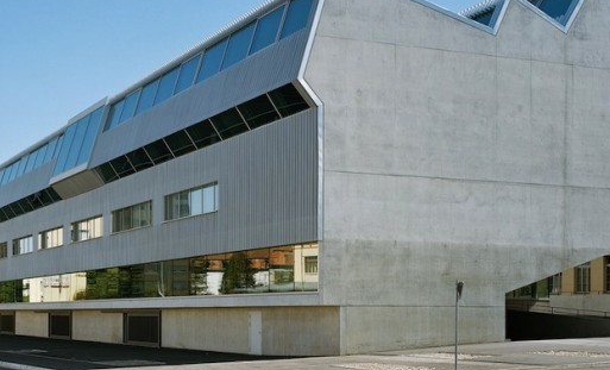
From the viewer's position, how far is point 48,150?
217ft

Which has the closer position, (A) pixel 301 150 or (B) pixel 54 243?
(A) pixel 301 150

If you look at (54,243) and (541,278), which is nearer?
(541,278)

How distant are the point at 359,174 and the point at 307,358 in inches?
270

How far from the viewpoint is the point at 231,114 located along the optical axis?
3925cm

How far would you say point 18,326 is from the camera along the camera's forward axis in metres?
75.8

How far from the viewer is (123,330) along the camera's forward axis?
53925 mm

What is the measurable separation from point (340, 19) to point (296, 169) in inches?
225

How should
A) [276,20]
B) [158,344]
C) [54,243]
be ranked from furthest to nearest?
[54,243]
[158,344]
[276,20]

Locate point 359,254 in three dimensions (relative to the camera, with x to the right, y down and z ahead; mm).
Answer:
(1967, 2482, 34755)

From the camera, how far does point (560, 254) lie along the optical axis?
1499 inches

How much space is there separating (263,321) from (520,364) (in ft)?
40.3

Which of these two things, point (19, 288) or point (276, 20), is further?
point (19, 288)

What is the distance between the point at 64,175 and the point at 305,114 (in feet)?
92.7

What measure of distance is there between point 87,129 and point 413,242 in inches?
1124

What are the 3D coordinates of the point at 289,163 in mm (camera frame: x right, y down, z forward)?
(-571, -790, 35427)

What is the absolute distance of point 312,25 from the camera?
113ft

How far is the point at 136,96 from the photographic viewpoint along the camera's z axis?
51.3 meters

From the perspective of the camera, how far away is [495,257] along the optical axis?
36941 millimetres

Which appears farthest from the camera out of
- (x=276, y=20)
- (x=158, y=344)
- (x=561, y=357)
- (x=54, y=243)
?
(x=54, y=243)

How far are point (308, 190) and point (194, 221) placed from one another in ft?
30.8

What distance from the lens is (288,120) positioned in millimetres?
35578

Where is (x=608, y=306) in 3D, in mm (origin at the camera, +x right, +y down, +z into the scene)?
(19288, 7711, 61931)
